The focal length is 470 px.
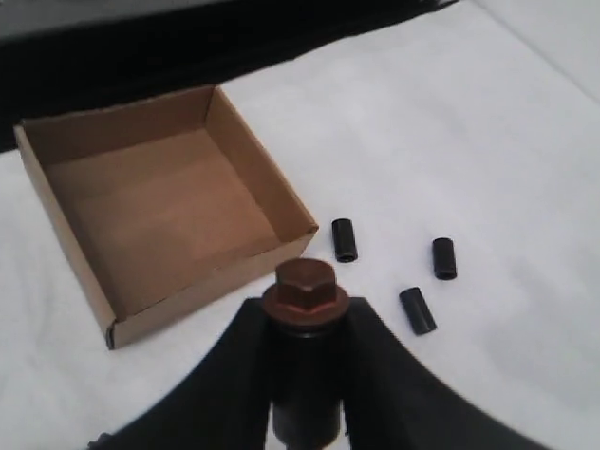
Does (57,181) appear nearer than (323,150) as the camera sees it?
Yes

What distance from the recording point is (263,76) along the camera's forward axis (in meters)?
0.52

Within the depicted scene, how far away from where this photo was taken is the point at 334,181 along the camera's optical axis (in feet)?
1.52

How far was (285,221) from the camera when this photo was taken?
0.38m

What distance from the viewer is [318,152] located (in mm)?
480

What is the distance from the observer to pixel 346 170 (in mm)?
478

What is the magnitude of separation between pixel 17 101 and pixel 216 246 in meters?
0.20

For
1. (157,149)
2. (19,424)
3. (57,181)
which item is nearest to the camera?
(19,424)

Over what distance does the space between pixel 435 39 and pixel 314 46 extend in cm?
20.3

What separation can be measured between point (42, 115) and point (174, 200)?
136 mm

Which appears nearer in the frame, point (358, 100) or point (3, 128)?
point (3, 128)

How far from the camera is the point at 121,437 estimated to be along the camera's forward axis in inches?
2.53

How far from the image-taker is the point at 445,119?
58.0 centimetres

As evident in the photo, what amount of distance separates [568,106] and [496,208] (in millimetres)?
284

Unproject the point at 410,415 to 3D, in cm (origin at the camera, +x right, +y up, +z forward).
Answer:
(1.6, -2.7, 6.9)

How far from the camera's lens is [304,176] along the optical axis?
0.46m

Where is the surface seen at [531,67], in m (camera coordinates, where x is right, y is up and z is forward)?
(0.347, 0.236, 0.700)
